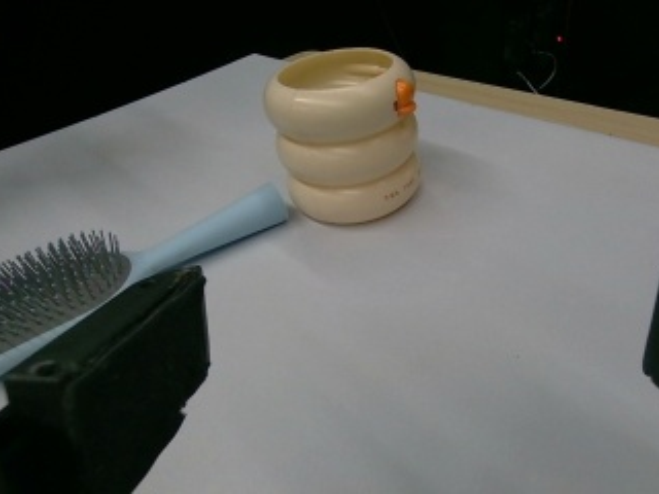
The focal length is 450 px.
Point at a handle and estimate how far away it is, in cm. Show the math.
Location: (254, 213)
Edge pixels: (129, 275), (280, 199)
Apparent span = √((280 − 129)² + (275 − 199)²) = 169 px
True span ≈ 11.1 cm
Depth = focal length × true span / apparent span = 450 × 11.1 / 169 = 29.6 cm
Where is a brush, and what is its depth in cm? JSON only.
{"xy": [21, 301], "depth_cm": 27.2}
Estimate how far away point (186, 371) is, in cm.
7.9
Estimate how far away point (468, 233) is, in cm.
30.4
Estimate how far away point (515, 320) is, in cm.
24.3
